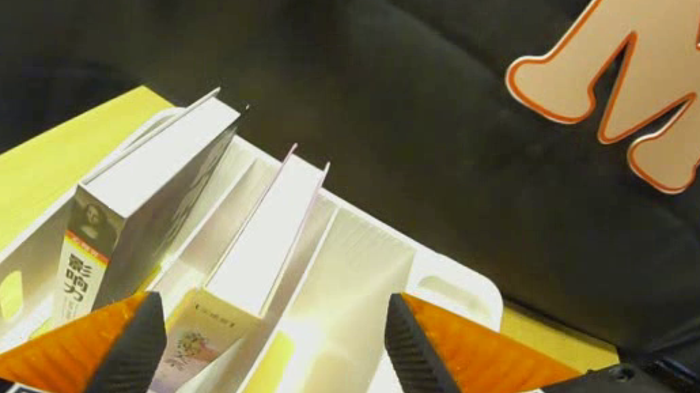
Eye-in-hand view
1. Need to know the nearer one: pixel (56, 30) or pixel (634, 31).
pixel (634, 31)
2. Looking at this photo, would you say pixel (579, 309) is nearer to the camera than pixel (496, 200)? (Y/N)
N
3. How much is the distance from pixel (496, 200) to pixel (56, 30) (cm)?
65.7 cm
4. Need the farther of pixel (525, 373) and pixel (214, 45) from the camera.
pixel (214, 45)
